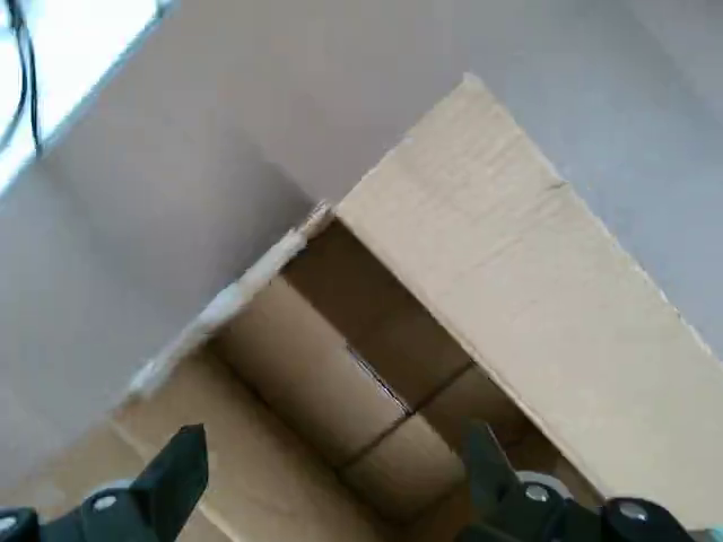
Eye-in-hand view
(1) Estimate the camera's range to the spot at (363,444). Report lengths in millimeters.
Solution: Maybe 525 mm.
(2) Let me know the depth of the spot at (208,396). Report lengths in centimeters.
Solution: Roughly 43.7 cm from the viewpoint.
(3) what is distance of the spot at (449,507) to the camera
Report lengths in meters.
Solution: About 0.523 m from the camera.
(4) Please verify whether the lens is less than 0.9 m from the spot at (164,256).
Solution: Yes
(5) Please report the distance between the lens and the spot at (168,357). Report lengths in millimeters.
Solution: Somewhere near 321 mm.
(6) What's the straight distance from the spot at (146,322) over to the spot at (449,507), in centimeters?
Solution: Around 42.4 cm.
